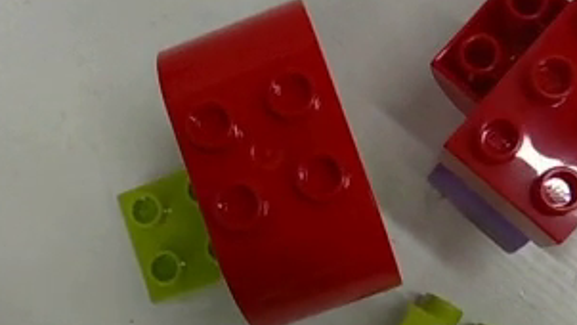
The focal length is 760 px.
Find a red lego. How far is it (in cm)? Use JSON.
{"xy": [249, 92], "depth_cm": 14.4}
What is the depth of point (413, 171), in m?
0.213
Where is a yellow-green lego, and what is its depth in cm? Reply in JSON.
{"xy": [163, 222], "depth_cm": 20.1}
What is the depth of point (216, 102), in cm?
14.3
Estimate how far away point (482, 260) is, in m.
0.210
